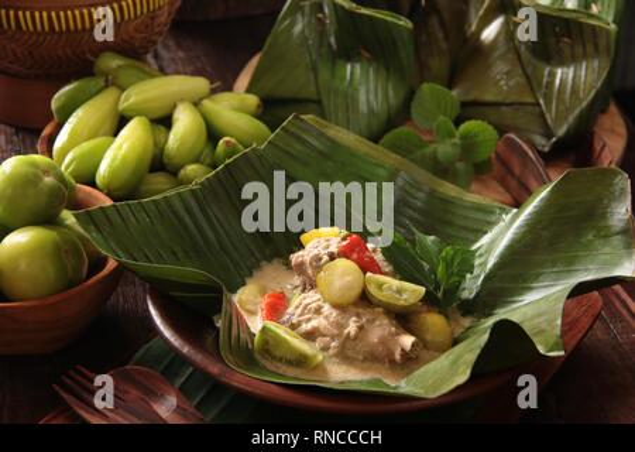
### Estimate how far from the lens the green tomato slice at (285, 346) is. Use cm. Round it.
89

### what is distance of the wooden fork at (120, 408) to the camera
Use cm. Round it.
89

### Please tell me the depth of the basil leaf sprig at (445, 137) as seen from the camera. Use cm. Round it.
118

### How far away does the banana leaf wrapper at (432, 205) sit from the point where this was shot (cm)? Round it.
104

